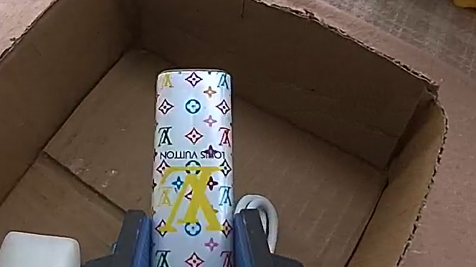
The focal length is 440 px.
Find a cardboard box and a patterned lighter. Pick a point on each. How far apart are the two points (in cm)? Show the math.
Cardboard box: at (338, 133), depth ≈ 19.4 cm
Patterned lighter: at (194, 201), depth ≈ 11.4 cm
Difference in the image plane ≈ 6.7 cm
Depth difference = 19.4 - 11.4 = 8.0 cm
Total distance = √(difference in the image plane² + depth difference²) = √(6.7² + 8.0²) = 10.4 cm
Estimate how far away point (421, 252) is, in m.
0.174
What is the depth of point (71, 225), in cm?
19.9
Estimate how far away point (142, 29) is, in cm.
23.1
